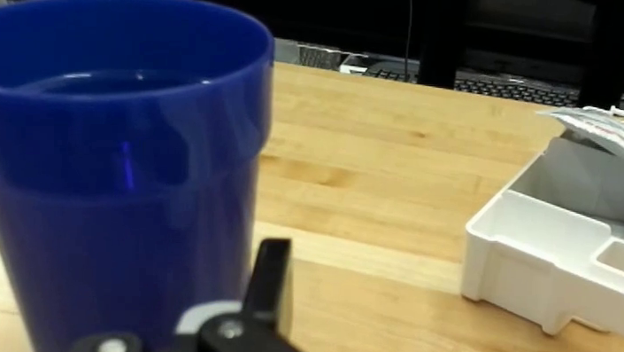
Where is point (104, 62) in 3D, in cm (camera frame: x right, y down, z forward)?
(-6.3, -3.4, 20.3)

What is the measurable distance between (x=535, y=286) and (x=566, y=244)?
0.092 ft

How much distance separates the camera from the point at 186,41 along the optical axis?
20.2 centimetres

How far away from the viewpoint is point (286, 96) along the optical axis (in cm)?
55.8

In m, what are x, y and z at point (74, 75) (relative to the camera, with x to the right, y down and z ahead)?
(-0.071, -0.030, 0.200)

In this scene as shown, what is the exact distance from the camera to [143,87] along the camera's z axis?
0.202m

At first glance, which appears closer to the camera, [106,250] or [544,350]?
[106,250]

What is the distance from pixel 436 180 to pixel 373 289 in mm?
128

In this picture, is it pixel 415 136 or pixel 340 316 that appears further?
pixel 415 136

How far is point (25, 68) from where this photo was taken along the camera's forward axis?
0.630 ft

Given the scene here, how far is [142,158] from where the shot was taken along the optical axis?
155 mm

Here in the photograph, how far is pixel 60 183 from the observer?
0.155 meters

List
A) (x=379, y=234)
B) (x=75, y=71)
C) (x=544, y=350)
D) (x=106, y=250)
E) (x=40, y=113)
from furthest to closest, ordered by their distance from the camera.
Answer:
1. (x=379, y=234)
2. (x=544, y=350)
3. (x=75, y=71)
4. (x=106, y=250)
5. (x=40, y=113)

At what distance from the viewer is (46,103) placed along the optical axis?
0.472ft

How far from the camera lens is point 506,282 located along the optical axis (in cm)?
30.4

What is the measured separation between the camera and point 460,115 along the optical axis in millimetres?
532

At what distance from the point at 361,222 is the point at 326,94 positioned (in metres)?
0.200

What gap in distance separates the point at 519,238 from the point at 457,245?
2.33 inches

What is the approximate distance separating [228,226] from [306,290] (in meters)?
0.151

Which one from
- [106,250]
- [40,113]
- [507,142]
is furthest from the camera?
[507,142]

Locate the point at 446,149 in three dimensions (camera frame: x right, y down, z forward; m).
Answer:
(0.100, -0.020, 0.475)

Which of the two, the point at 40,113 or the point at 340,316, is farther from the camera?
the point at 340,316

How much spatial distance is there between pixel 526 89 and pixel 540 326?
866 mm
